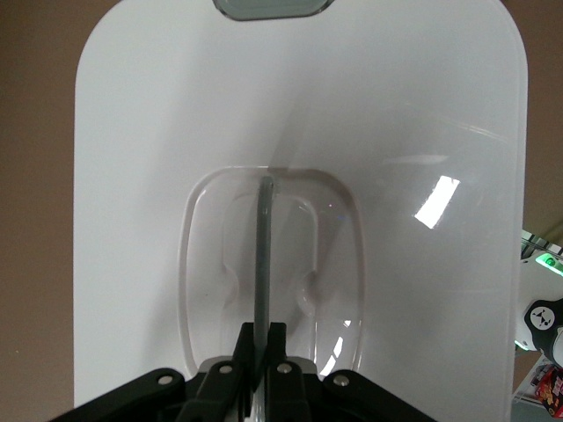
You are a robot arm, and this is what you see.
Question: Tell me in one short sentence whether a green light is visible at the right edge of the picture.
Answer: Yes, a green light is visible at the right edge.

Question: Check whether the distance from the camera to the point seen at (158, 176) is below 300 mm.
Answer: Yes

Question: Depth to point (502, 146), please.
Answer: Approx. 196 mm

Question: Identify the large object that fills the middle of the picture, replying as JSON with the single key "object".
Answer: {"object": "white board with rounded corners"}

Question: In terms of distance to the camera, which is greater: point (59, 100) or point (219, 185)?
Answer: Point (59, 100)

Question: Which is nearest the camera out of point (251, 324) and point (7, 228)?
Answer: Point (251, 324)

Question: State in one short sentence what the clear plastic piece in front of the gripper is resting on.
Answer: The clear plastic piece is resting on the white board.

